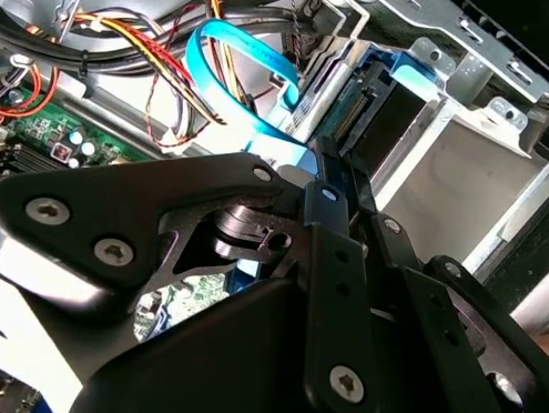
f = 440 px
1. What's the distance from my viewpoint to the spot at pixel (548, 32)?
0.125 metres
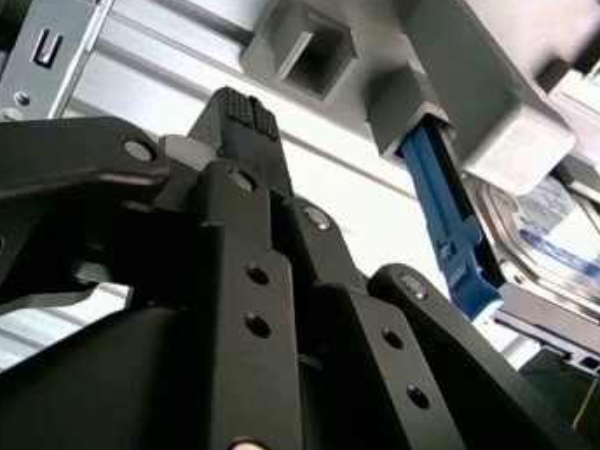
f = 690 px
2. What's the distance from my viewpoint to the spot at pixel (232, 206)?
0.115 metres
